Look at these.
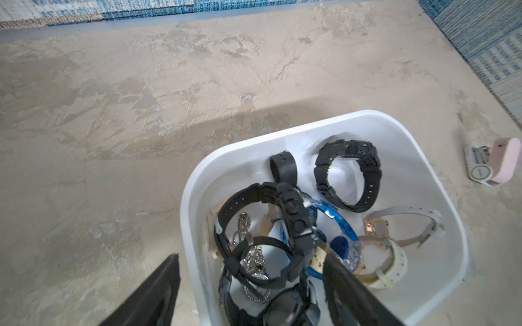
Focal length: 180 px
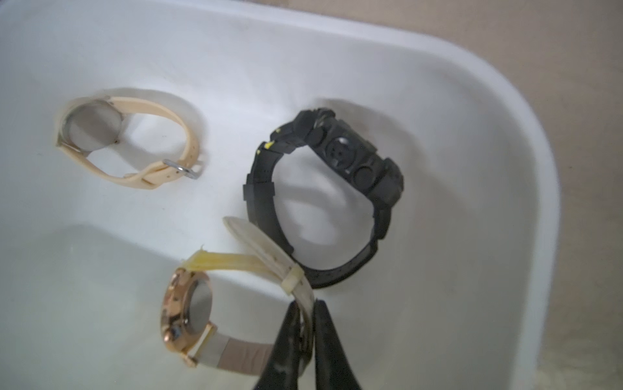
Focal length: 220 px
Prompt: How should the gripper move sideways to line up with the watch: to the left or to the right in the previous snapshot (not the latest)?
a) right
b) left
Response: a

